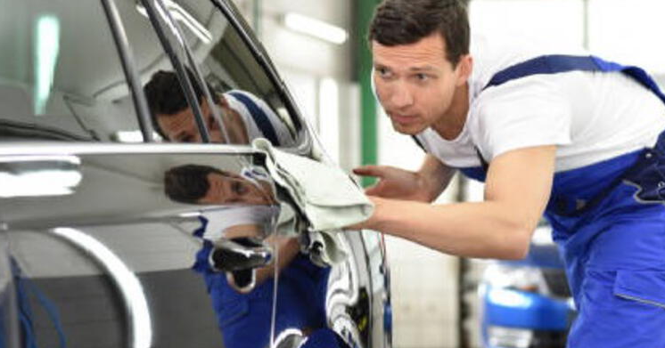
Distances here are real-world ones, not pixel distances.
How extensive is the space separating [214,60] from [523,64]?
2.72ft

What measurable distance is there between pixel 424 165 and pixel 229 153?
4.62 feet

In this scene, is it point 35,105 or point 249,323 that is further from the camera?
point 249,323

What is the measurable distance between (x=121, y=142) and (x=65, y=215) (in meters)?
0.36

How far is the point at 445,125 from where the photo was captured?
3.65 metres

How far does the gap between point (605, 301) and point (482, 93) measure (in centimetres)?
56

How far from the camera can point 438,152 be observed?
386 centimetres

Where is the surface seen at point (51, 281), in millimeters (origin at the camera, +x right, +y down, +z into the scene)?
(-298, 114, 1866)

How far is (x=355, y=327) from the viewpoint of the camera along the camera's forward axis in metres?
3.11

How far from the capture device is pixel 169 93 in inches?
103

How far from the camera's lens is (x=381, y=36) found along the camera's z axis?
333cm

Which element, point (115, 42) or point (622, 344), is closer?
point (115, 42)

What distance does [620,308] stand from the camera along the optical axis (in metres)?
3.68

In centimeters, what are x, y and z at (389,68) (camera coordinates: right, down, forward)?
(11, -20, 334)

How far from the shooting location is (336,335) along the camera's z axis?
2.98 meters

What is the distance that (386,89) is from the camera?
3.38 metres

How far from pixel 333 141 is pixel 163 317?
15143 millimetres

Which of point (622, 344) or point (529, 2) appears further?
point (529, 2)

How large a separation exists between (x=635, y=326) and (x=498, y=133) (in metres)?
0.60

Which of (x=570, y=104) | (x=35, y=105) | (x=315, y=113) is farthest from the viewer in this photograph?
(x=315, y=113)

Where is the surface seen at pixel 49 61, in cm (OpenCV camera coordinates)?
(-36, -14, 222)

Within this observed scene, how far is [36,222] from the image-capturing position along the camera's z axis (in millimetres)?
1867

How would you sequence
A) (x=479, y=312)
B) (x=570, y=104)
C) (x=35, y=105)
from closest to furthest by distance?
1. (x=35, y=105)
2. (x=570, y=104)
3. (x=479, y=312)
